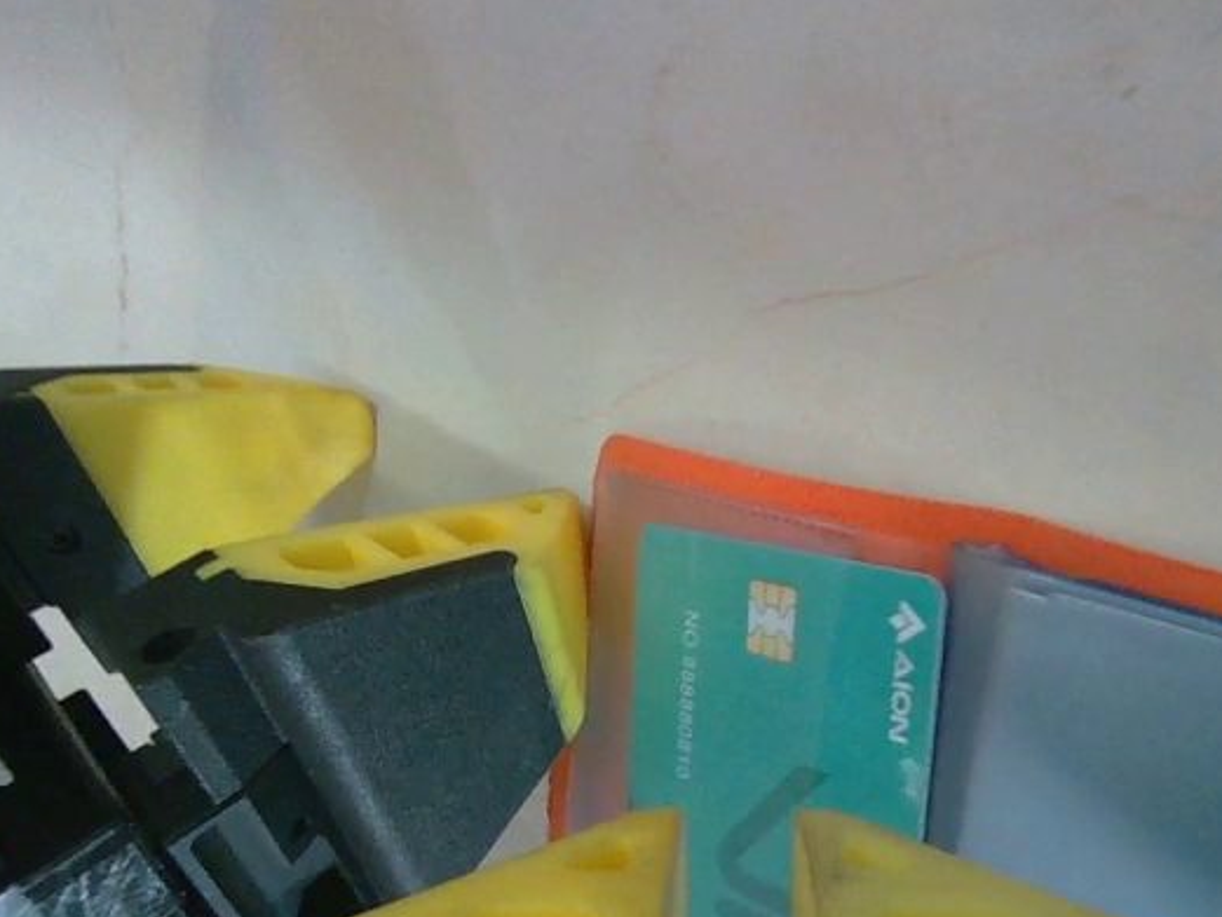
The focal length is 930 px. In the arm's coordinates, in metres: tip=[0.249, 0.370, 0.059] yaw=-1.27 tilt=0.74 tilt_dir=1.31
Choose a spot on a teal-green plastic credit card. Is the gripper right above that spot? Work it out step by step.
Teal-green plastic credit card: at (777, 688)
Spot straight below the gripper: (924, 744)
Offset right in the picture ≈ -0.025 m
Offset up in the picture ≈ 0.004 m
Picture right, in the arm's axes = (cos(yaw), sin(yaw)) = (cos(-1.27), sin(-1.27)) = (0.296, -0.955)
Picture up, in the arm's axes = (-sin(yaw), cos(yaw)) = (0.955, 0.296)
Move = offset right · picture right + offset up · picture up = -0.025 · (0.296, -0.955) + 0.004 · (0.955, 0.296) = (-0.004, 0.025) m
Goal = tip + move = (0.249, 0.370) + (-0.004, 0.025) = (0.245, 0.395) m
Length of the move = √((-0.004)² + 0.025²) = 0.025 m
Lined up (within 0.02 m)? 0.025 ≥ 0.02, so no
